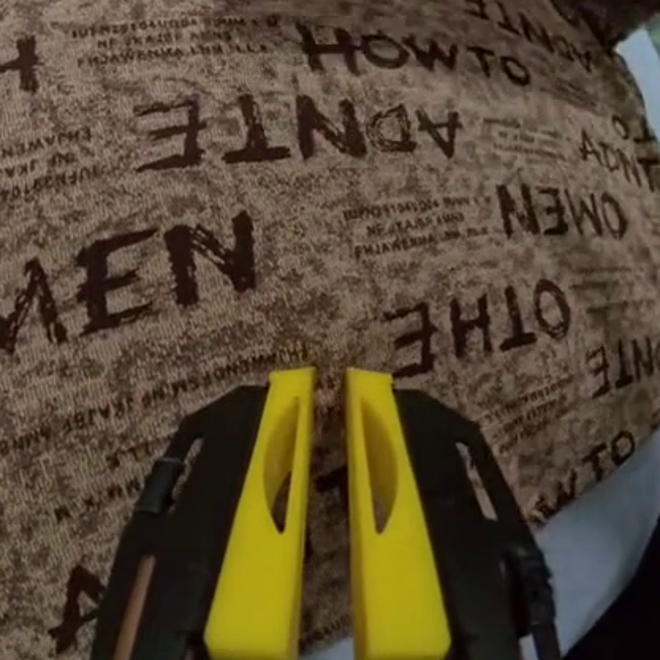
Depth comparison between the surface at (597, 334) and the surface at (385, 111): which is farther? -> The surface at (597, 334)
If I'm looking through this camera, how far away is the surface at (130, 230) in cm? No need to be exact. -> 16 centimeters
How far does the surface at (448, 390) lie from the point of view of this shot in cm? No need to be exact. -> 21 centimeters
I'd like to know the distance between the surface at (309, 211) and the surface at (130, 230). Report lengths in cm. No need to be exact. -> 7 centimeters
